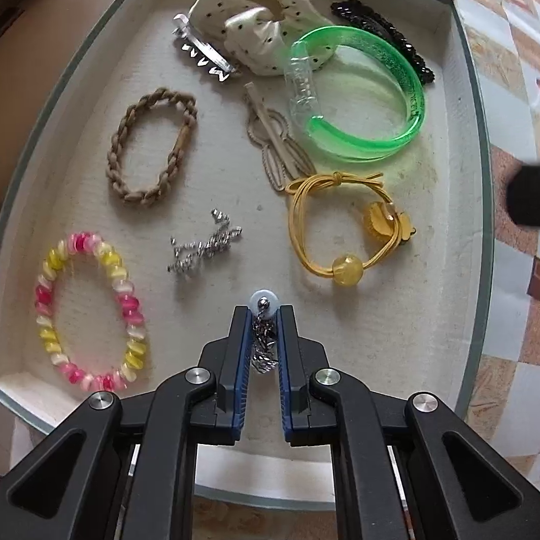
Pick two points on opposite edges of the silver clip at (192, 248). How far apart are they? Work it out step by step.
Real span ≈ 3.3 cm
Opposite edges: (168, 266), (229, 223)
Span in pixels = √((229 − 168)² + (266 − 223)²) = 75 px
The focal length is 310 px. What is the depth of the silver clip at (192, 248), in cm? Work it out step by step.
Distance = focal length × real span ÷ span in pixels = 310 × 3.3 ÷ 75 = 13.6 cm
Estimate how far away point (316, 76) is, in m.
0.155
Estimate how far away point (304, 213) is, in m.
0.139
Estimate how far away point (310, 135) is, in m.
0.139
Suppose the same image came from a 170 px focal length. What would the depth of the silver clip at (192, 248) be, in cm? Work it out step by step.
Distance = focal length × real span ÷ span in pixels = 170 × 3.3 ÷ 75 = 7.5 cm
